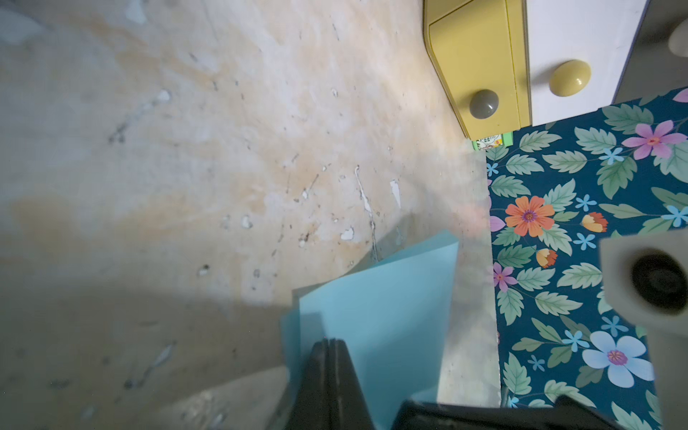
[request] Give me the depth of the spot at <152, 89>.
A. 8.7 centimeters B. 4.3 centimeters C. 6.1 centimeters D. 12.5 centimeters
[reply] C. 6.1 centimeters
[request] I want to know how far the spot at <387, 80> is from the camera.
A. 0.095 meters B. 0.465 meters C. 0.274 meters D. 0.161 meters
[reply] D. 0.161 meters
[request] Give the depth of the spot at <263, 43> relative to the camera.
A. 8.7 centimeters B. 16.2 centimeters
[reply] A. 8.7 centimeters
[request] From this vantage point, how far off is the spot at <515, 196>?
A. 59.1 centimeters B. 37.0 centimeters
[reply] A. 59.1 centimeters
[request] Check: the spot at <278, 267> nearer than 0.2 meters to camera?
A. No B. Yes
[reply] B. Yes
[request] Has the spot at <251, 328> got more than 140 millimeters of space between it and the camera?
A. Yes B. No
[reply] B. No
